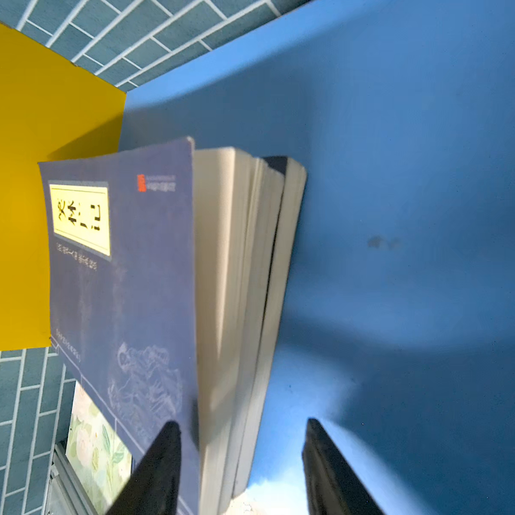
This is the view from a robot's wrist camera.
Because of the blue cover at (122,297), which side of the frame is the safe lane, right or left?
Answer: Right.
Which half of the picture would contain the part of the blue cover at (122,297), right or left, after a flip that keeps the left and right edges where they are?
Answer: Left.
